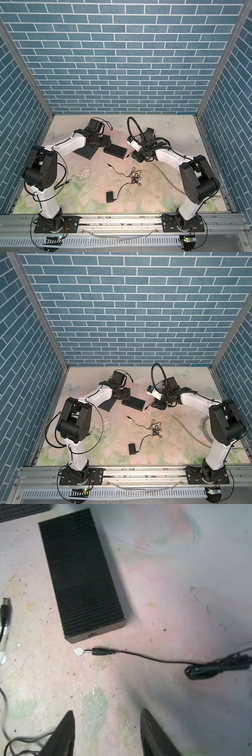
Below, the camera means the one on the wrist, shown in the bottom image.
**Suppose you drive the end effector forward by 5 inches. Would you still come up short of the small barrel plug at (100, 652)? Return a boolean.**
False

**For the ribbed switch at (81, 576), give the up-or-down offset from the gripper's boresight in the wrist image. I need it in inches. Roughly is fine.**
Up: 3 inches.

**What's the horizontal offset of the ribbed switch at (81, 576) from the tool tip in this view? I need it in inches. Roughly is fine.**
Left: 1 inch.

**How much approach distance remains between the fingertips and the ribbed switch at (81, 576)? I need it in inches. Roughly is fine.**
Approx. 4 inches.

